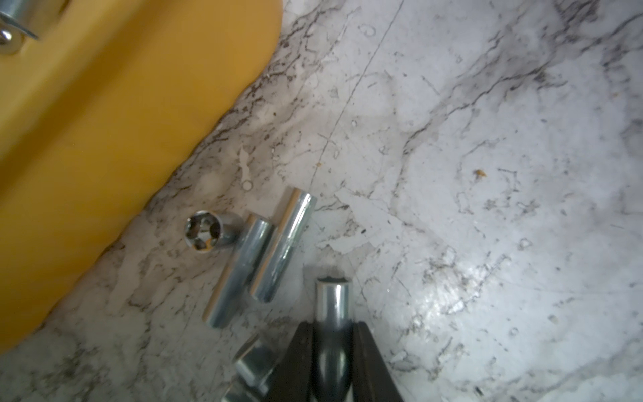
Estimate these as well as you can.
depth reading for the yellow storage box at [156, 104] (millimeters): 71
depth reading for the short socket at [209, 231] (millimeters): 89
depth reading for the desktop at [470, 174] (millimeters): 96
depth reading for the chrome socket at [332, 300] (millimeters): 86
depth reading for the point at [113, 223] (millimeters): 92
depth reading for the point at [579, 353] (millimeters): 91
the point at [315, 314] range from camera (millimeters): 88
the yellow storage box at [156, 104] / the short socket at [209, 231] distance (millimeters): 44
